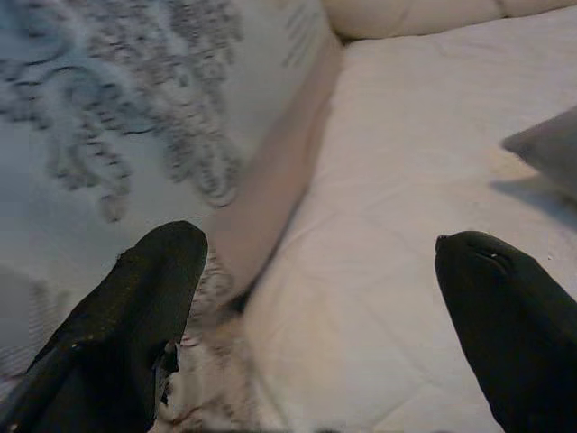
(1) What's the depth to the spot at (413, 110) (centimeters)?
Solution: 66.5 cm
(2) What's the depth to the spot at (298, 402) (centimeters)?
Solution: 29.3 cm
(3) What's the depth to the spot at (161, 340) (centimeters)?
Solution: 7.4 cm
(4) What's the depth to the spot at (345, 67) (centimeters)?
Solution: 91.4 cm
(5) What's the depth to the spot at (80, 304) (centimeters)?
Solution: 6.6 cm
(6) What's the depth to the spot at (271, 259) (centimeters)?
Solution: 41.1 cm
